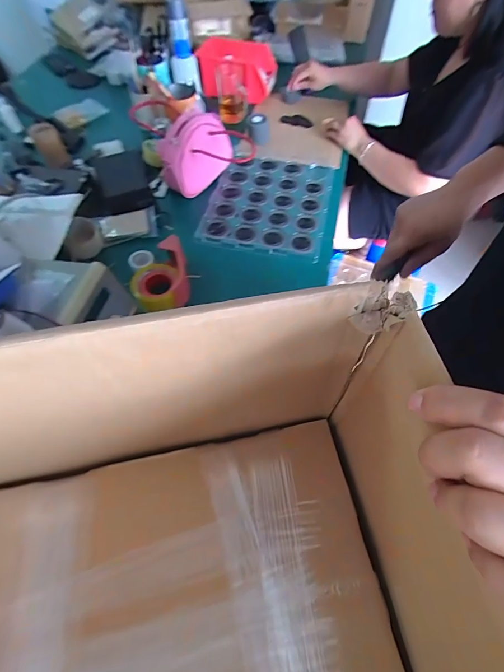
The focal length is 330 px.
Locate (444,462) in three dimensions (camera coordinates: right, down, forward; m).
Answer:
(0.086, 0.056, 0.138)

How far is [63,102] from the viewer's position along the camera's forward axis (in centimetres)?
118.1

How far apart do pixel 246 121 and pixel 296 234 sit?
1.436 feet

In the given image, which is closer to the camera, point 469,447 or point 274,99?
point 469,447

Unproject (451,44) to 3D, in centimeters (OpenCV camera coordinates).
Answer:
(52.5, -76.0, 85.6)

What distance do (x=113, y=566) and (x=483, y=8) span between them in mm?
1181

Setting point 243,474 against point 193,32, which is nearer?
point 243,474

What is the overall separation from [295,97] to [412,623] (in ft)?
4.253

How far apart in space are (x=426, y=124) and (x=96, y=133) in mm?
926

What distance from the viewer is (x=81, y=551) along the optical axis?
0.308 metres

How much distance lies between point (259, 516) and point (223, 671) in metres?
0.114

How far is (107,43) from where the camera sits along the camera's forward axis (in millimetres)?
1221

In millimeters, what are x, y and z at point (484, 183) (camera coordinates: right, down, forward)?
(282, -182, 386)

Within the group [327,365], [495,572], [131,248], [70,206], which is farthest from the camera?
[131,248]

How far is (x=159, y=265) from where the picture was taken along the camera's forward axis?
71.2 centimetres

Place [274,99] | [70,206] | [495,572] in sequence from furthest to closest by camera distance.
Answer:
[274,99] > [70,206] > [495,572]

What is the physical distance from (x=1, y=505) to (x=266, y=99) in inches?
47.09

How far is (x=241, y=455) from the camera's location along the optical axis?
0.350m

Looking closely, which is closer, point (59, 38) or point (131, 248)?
point (131, 248)

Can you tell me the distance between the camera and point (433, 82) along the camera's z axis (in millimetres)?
892

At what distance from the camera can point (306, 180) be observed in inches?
35.47

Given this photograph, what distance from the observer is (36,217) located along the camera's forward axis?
0.686 m

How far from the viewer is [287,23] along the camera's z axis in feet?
3.838
